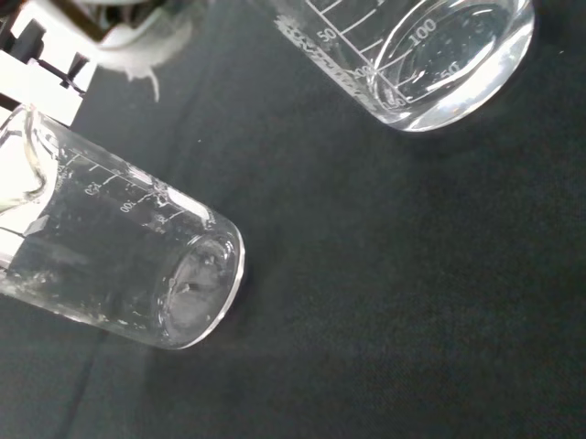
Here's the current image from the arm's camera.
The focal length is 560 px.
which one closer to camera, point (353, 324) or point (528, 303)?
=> point (528, 303)
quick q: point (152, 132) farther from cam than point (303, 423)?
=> yep
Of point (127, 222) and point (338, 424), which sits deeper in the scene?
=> point (127, 222)
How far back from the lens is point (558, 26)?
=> 172 mm
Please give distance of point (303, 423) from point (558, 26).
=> 145 mm
